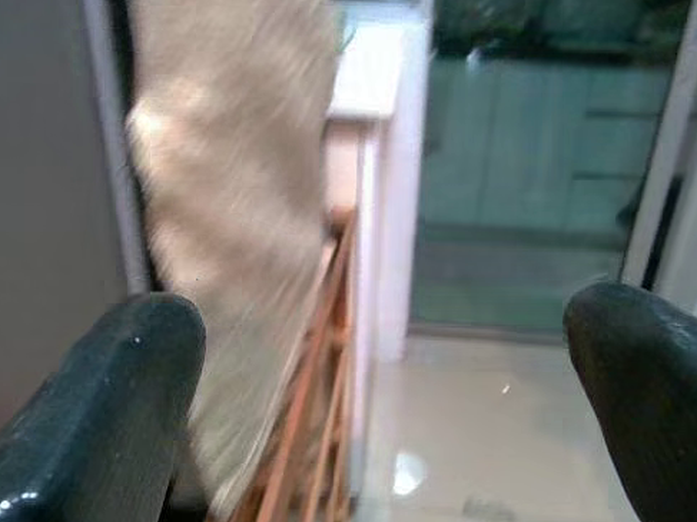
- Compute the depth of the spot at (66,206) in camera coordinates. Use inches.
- 9.4 inches
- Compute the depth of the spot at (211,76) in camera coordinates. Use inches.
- 9.0 inches
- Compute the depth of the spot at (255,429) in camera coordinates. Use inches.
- 12.6 inches
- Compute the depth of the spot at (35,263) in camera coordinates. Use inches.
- 10.0 inches
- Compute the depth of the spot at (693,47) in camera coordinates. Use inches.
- 46.4 inches
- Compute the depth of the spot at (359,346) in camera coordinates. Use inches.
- 33.2 inches
